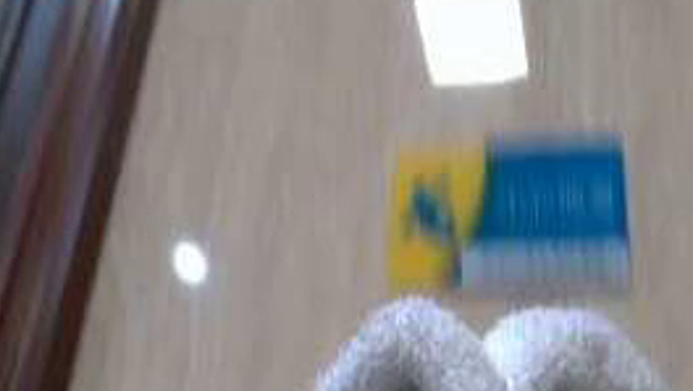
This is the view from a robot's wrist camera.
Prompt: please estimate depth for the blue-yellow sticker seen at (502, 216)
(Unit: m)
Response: 0.366

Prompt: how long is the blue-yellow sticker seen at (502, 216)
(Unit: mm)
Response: 101

